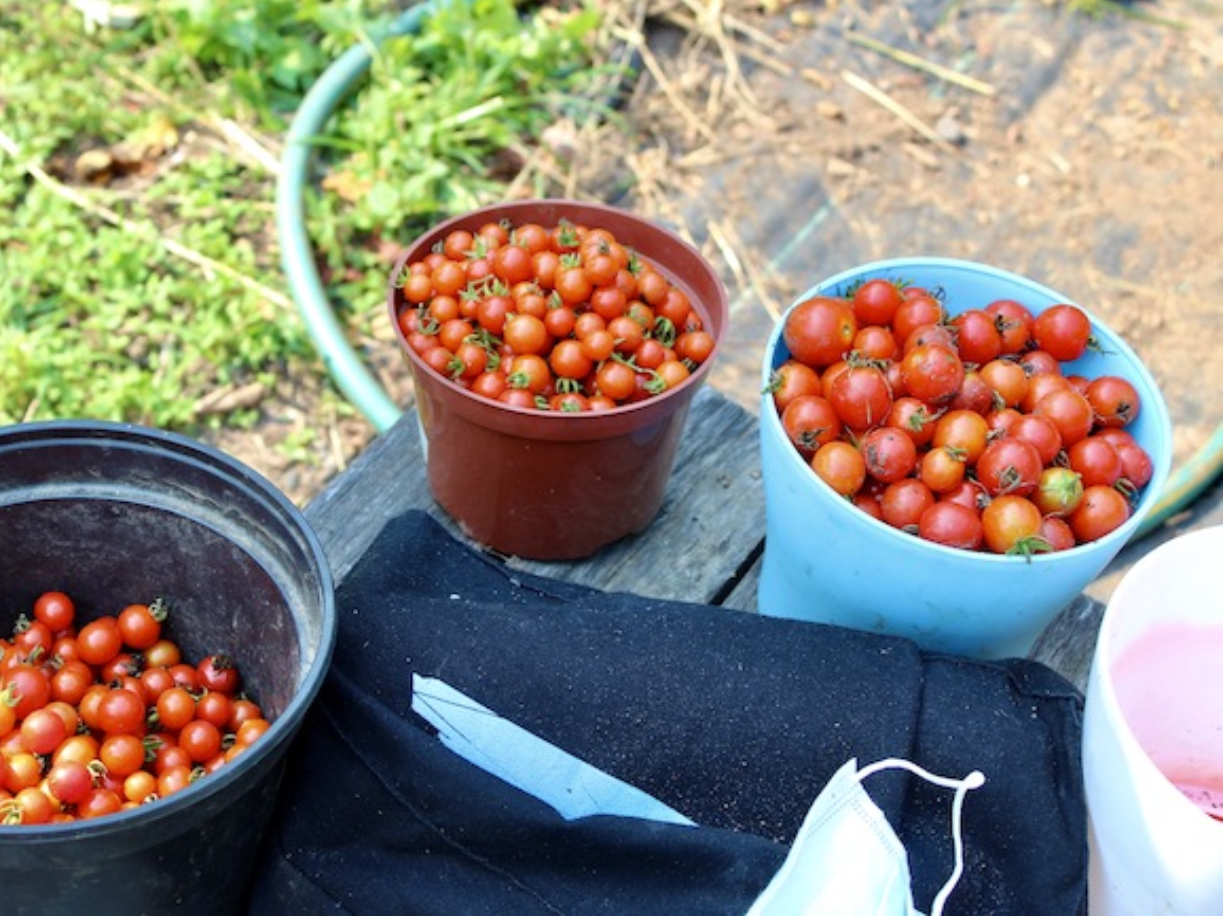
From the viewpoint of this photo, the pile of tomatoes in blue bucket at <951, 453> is 887 millimetres away.
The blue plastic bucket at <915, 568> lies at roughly 875 millimetres from the camera.
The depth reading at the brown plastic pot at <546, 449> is 968 millimetres.
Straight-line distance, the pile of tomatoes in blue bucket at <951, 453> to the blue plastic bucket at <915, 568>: 52 millimetres.
